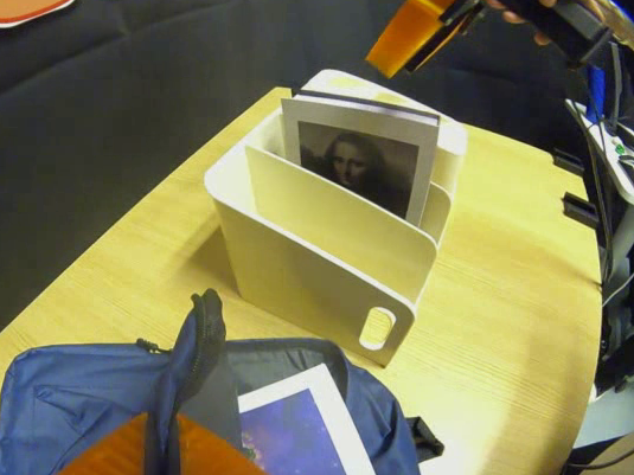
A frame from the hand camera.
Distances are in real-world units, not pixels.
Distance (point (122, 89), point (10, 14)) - 20.8 centimetres
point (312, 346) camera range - 38.4 centimetres
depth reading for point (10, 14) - 21.1 centimetres
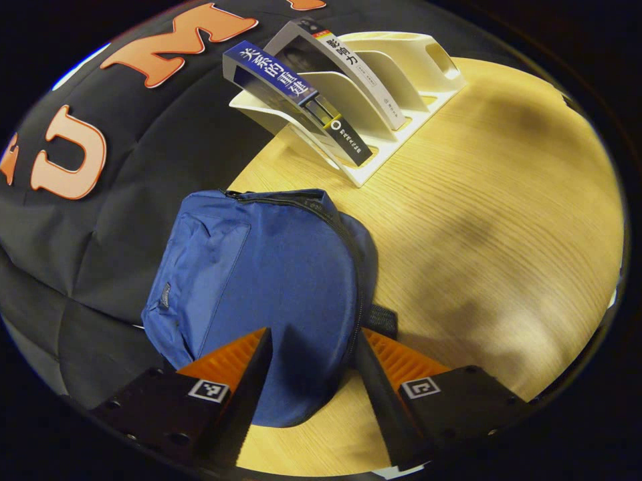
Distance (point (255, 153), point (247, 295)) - 52.8 centimetres
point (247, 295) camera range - 21.4 centimetres
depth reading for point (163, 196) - 49.2 centimetres
